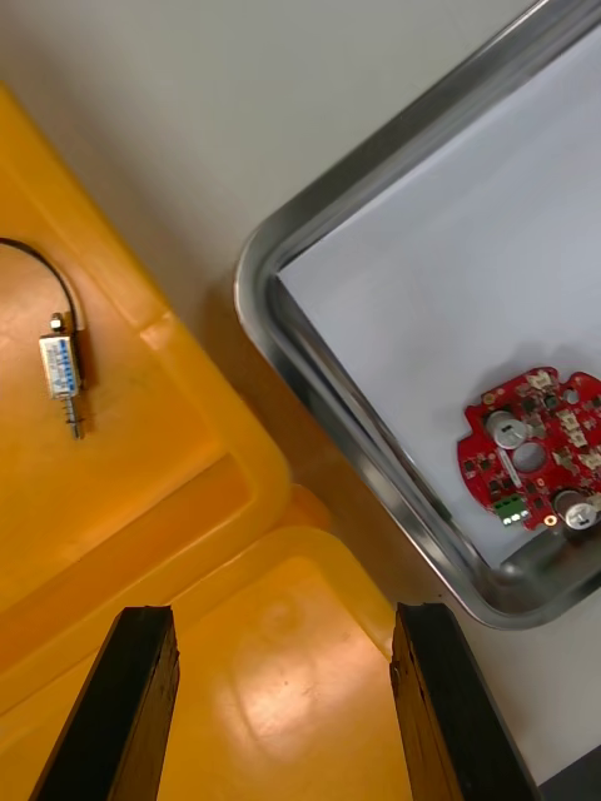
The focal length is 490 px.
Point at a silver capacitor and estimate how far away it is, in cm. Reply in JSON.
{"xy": [507, 432], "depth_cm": 24.8}
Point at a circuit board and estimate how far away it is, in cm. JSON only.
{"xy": [564, 432], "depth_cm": 26.0}
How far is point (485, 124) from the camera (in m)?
0.238
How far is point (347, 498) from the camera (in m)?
0.274
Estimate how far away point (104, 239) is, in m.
0.174
